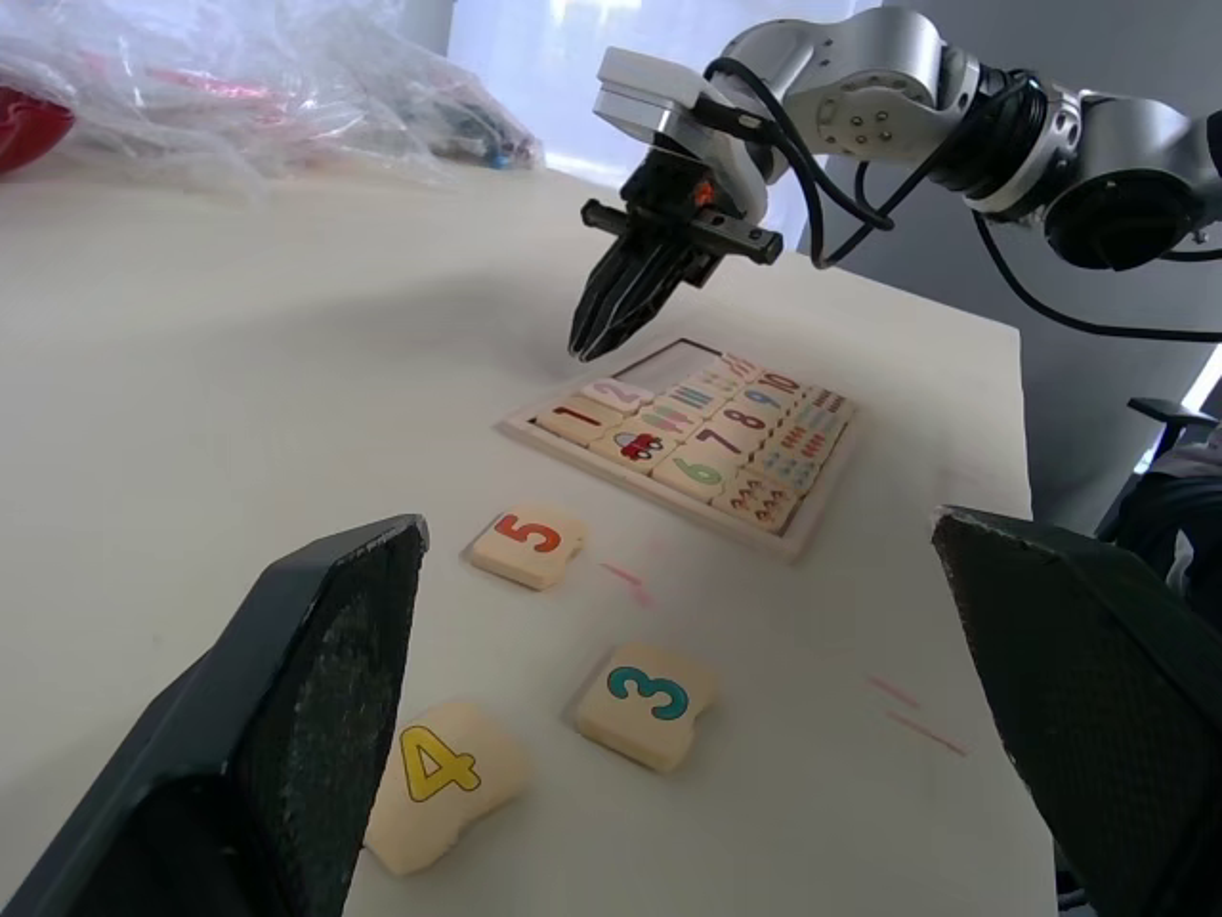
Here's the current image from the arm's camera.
Q1. What's the small tile at pixel (x=642, y=702)'s width?
(A) 5.5 centimetres
(B) 2.7 centimetres
A1. B

Q2. How far does the small tile at pixel (x=642, y=702) sit from the puzzle board at pixel (x=732, y=440)?
(A) 17.2 centimetres
(B) 9.4 centimetres
A2. A

